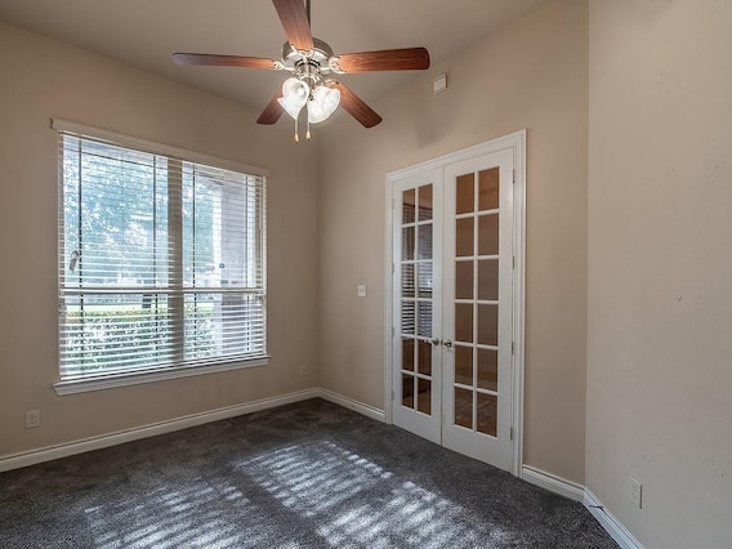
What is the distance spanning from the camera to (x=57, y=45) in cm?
288

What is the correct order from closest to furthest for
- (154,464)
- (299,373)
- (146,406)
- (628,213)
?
1. (628,213)
2. (154,464)
3. (146,406)
4. (299,373)

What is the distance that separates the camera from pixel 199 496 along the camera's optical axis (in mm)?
2362

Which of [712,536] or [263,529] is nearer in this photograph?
[712,536]

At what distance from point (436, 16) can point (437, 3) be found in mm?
118

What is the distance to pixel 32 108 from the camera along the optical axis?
2.79 metres

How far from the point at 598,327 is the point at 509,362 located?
2.19 ft

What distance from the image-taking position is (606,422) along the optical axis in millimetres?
2025

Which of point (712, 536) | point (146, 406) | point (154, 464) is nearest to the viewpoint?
point (712, 536)

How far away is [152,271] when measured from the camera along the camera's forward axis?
10.9 feet

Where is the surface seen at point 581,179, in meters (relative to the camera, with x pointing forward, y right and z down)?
(2.26, 1.34, -0.59)

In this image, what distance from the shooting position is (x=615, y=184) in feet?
6.46

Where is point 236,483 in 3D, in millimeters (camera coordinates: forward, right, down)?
(2516, -872, 1416)

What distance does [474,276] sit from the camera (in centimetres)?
285

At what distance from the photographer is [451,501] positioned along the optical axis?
227 centimetres

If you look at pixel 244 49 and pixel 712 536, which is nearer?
pixel 712 536

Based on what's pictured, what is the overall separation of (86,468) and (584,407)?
3441mm

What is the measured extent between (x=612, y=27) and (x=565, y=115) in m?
0.48

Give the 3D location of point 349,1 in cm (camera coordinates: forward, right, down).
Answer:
(243, -10, -180)

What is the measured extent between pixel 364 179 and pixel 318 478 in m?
2.75

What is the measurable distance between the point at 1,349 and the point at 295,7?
304cm

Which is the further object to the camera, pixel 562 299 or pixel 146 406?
pixel 146 406

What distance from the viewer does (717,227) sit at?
1.36 metres
